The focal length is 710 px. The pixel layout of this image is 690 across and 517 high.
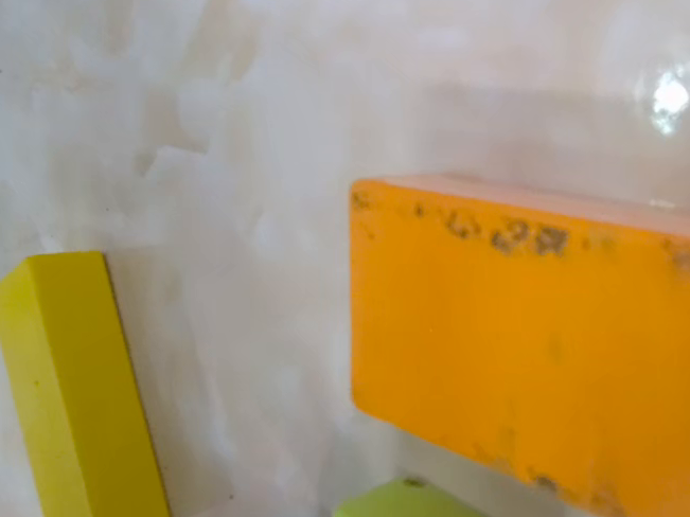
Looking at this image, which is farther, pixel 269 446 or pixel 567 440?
pixel 269 446

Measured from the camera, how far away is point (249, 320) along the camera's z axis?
0.142 meters

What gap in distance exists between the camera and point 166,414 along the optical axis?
0.560 feet

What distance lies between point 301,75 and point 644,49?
6.2cm

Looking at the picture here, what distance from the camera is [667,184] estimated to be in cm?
7.3

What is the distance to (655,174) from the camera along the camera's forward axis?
0.074 metres

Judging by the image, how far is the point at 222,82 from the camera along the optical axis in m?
0.142

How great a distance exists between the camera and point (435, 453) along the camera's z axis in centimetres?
10.6

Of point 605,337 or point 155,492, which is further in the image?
point 155,492

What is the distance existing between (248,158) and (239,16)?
0.022 meters

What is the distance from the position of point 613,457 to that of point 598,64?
0.138 feet

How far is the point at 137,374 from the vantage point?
7.09 inches

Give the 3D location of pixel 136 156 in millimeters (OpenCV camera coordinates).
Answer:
(-39, -19, 170)

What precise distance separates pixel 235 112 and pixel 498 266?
7.6 cm

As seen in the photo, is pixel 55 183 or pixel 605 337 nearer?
pixel 605 337

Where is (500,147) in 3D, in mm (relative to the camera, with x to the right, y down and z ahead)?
(20, -13, 92)

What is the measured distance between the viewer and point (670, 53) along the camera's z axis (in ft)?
0.237
